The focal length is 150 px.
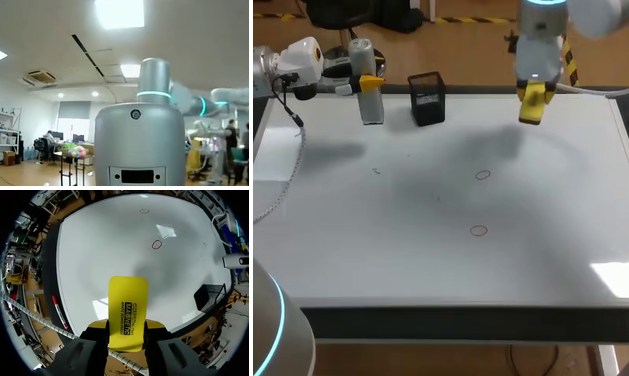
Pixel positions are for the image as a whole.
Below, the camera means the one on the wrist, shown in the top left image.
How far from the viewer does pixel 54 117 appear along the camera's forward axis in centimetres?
556.0

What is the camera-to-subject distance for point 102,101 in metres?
5.607

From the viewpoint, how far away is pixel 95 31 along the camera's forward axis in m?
2.274

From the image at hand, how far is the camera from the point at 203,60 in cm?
267.2

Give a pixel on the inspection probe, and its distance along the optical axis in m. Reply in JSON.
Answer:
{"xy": [140, 176], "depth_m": 0.060}

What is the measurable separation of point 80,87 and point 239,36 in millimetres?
4262

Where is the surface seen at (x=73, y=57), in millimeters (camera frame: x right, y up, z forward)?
(-1103, 799, 3033)

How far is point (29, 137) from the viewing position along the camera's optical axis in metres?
4.281

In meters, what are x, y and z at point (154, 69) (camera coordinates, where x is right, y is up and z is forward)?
(0.085, 0.070, 0.425)

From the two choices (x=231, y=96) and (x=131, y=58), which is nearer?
(x=231, y=96)

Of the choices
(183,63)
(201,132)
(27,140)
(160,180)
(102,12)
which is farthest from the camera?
(27,140)

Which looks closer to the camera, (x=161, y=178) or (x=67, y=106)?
(x=161, y=178)

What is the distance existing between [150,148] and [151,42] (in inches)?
102.99

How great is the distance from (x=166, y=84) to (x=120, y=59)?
2.783 meters

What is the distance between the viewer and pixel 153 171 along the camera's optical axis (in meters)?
0.060

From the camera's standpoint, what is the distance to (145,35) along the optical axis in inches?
90.63

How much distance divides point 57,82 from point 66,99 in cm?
140.7

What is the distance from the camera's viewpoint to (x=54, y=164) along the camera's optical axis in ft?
13.316
